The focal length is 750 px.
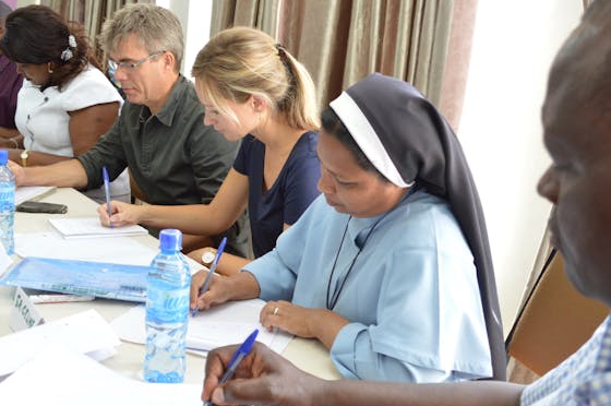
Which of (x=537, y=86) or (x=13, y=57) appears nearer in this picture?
(x=537, y=86)

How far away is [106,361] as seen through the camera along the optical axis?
4.32ft

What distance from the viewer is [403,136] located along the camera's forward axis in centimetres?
144

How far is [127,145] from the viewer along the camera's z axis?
303 cm

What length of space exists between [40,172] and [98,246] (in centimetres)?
80

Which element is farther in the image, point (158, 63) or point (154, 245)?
point (158, 63)

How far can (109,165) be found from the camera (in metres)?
3.02

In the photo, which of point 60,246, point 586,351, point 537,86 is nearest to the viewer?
point 586,351

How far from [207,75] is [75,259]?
0.73 metres

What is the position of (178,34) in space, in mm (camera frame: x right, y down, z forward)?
(-490, -649, 2885)

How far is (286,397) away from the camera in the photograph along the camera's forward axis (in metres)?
1.08

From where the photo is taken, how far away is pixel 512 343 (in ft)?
6.49

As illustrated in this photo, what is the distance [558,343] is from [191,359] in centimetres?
96

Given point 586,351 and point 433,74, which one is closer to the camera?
point 586,351

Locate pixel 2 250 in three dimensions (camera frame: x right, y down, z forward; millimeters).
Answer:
(-710, 111, 1726)

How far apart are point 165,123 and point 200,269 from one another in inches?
45.7

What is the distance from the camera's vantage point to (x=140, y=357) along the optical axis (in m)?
1.35

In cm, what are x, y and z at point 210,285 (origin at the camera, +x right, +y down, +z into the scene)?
(-21, 18, 167)

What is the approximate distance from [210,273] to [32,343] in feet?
1.58

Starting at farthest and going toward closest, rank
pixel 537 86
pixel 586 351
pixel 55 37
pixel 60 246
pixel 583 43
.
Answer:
pixel 55 37, pixel 537 86, pixel 60 246, pixel 586 351, pixel 583 43

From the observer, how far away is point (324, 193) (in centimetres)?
162

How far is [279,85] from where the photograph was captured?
7.44 feet

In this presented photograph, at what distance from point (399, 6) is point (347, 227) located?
141 centimetres
